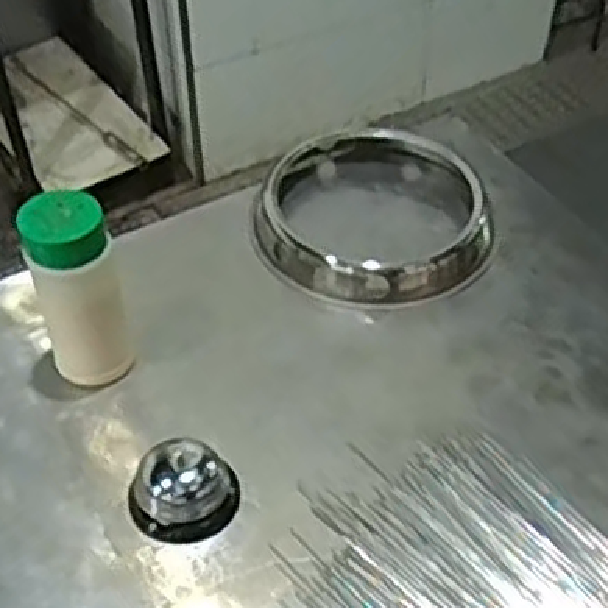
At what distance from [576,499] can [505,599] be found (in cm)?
11.3

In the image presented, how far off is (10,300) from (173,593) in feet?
1.10

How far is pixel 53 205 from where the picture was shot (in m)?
0.77

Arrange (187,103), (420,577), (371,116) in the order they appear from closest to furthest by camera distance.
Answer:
1. (420,577)
2. (187,103)
3. (371,116)

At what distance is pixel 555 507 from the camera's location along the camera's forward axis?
0.76 meters

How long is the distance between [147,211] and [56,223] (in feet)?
4.96

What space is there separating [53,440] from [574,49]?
85.65 inches

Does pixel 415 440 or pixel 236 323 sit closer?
pixel 415 440

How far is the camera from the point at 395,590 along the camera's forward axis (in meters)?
0.70

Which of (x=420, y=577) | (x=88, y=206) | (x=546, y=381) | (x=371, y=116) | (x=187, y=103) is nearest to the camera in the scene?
(x=420, y=577)

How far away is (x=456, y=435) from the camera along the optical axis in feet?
2.66

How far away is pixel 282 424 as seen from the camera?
0.81 meters

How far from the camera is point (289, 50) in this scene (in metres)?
2.24

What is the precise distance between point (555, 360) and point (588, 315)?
5.8cm

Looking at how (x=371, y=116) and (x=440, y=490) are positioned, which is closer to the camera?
(x=440, y=490)

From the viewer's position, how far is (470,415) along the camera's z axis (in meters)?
0.83

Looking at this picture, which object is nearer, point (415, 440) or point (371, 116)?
point (415, 440)

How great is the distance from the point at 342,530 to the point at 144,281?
1.029ft

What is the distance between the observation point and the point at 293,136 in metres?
2.32

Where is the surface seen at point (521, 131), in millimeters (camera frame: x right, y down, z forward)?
(515, -404, 2448)

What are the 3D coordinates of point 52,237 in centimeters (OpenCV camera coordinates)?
(-18.2, -4.6, 77.1)

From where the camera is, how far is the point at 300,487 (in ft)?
2.55

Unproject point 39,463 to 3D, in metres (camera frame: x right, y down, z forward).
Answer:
(-0.202, 0.123, 0.795)
